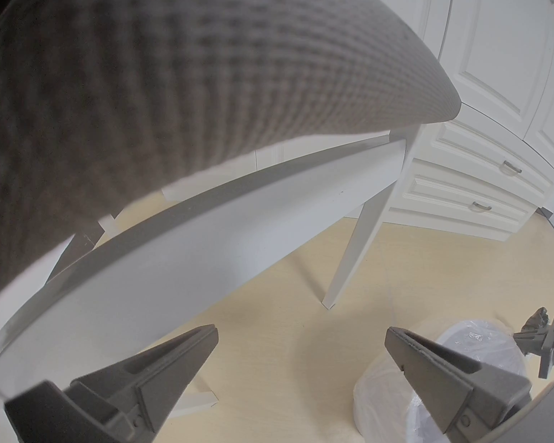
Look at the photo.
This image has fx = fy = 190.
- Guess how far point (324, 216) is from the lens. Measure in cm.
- 9.7 cm
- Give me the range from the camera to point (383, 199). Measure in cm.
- 17.8 cm
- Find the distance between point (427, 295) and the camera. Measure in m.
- 0.394 m
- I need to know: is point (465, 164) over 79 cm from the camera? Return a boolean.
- False
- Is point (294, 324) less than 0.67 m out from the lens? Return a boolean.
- True
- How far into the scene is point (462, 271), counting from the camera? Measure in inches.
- 17.1 in
